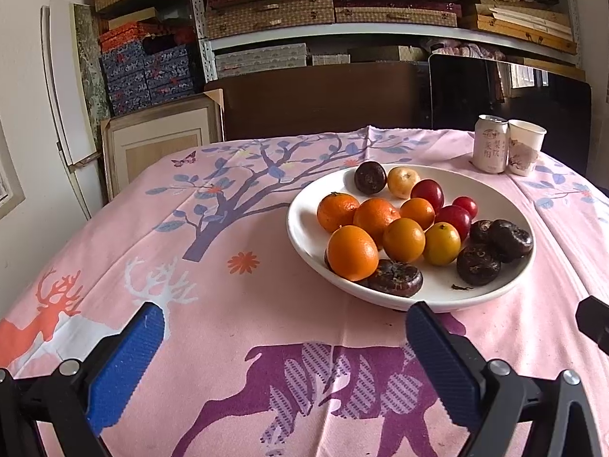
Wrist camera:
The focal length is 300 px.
If a point cloud filter discards everything beyond a cutoff distance, which of the paper cup or the orange at [351, 250] could survive while the other is cut? Answer in JSON.
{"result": "the orange"}
If you set aside whichever of the orange at [351, 250] and the paper cup is farther from the camera, is the orange at [351, 250] what remains? Answer in JSON.
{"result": "yes"}
If the camera image is displayed rotated a half-turn, which side, right or left, would the orange at [351, 250] be on relative to the paper cup? Answer in JSON.
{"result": "right"}
If the paper cup were pushed directly toward the centre of the photo, which way would it move in the image, right or left? Answer in JSON.
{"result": "left"}
